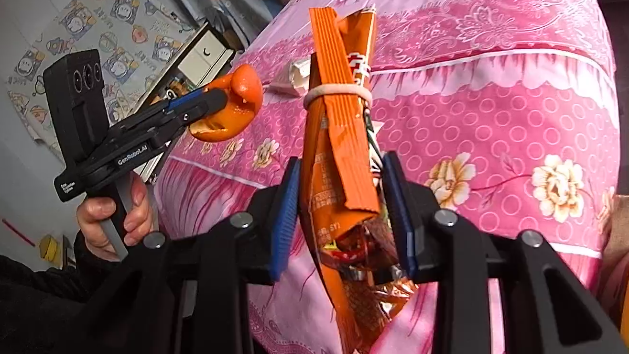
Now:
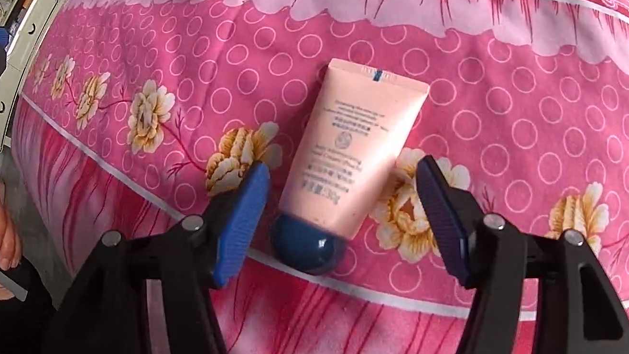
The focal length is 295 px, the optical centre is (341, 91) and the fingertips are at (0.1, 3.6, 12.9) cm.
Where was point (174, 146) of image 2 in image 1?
[276, 163]
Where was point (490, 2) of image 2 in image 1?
[425, 76]
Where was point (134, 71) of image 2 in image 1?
[258, 136]
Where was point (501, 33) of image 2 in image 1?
[424, 91]
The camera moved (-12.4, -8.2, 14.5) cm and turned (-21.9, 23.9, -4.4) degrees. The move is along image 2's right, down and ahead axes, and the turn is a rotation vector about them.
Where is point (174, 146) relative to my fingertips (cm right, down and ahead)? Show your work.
Match in image 1: (276, 163)
Lens distortion: noticeable, but triangulation still works here
Without the rotation = (276, 163) rotated by (21.9, -23.9, 4.4) degrees = (124, 38)
Shift in y = 38 − 146 = -108 px
Pixels from centre = 38 − 91 = -53 px
Depth = (focal length × move down − pixels from centre × move ahead) / shift = (295 × (-8.2) − (-53) × 14.5) / (-108) = (-2419 − (-768.5)) / (-108) = -1650.5 / (-108) = 15.3 cm
Right of the camera ≈ -9.9 cm
Down from the camera ≈ 3.3 cm
From the fingertips = (right, down, depth) − fingertips = (-9.9, 3.3, 15.3) − (0.1, 3.6, 12.9) = (-10.0, -0.3, 2.4) cm
Between the fingers? no
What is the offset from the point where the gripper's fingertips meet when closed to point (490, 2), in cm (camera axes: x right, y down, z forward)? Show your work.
Match in image 1: (425, 76)
Lens distortion: too large to triangulate
Depth by eye ≈ 15.5 cm
Right of the camera ≈ 9.0 cm
Down from the camera ≈ -5.4 cm
From the fingertips = (right, down, depth) − fingertips = (9.0, -5.4, 15.5) − (0.1, 3.6, 12.9) = (8.9, -9.0, 2.6) cm
Between the fingers? no
